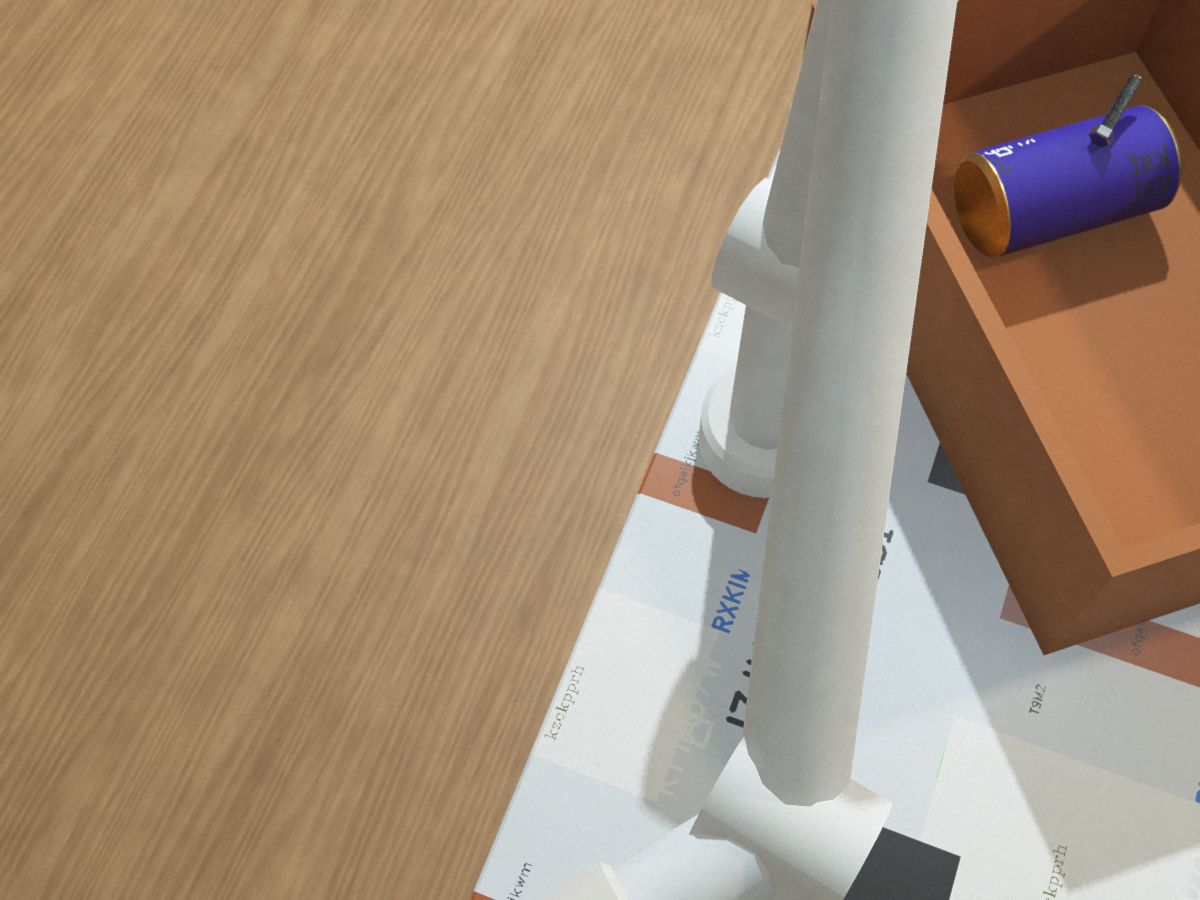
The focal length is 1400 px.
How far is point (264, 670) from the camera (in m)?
1.545
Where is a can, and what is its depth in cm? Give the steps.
Location: (1066, 182)
Opposite edges: (957, 212), (1179, 149)
Size in pixels = √((1179 − 957)² + (212 − 149)²) = 231 px
Physical size ≈ 13.4 cm
Depth = focal length × physical size ÷ size in pixels = 1400 × 13.4 ÷ 231 = 81.2 cm
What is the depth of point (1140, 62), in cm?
95.5
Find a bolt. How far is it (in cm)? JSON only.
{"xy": [1108, 124], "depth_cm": 83.5}
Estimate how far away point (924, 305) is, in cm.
79.4
